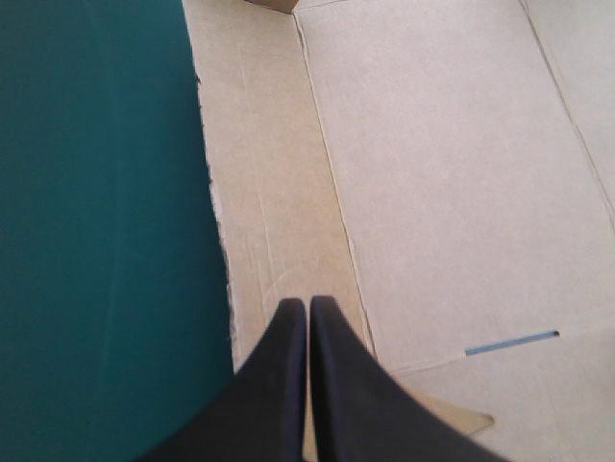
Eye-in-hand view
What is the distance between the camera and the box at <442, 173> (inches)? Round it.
Around 13 in.

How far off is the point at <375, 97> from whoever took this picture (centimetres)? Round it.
The depth is 36 cm.

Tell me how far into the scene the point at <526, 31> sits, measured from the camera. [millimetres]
Roughly 362 mm.

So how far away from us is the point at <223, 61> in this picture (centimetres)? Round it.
The point at <223, 61> sits about 34 cm away.

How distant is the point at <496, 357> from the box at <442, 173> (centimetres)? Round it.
I get 13 cm.

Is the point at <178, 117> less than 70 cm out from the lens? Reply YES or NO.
YES

